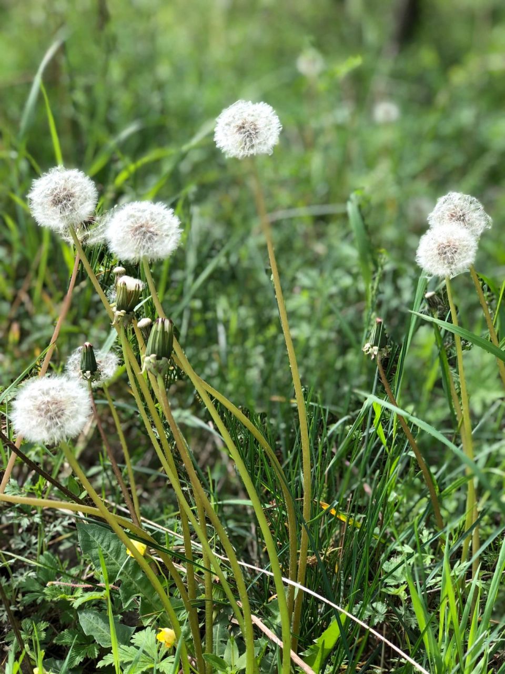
Checking: how far is the dandelion stem at 299,397 from my camera right now (cm)? Reply in plain English.

From the lens, the dandelion stem at 299,397 is about 55.0 centimetres away.

For the log: distance between the fluffy white seed ball at 51,409 and the dandelion stem at 299,397 (cm)? Reply in plain English.

The straight-line distance between the fluffy white seed ball at 51,409 and the dandelion stem at 299,397 is 13.4 centimetres.

Distance from camera to the fluffy white seed ball at 51,409: does it exceed 20 centimetres?

yes

At what distance from the camera does pixel 233,132 appear (cm)? Reply in plain English.

Relative to the camera, pixel 233,132 sits at a depth of 55.0 centimetres.

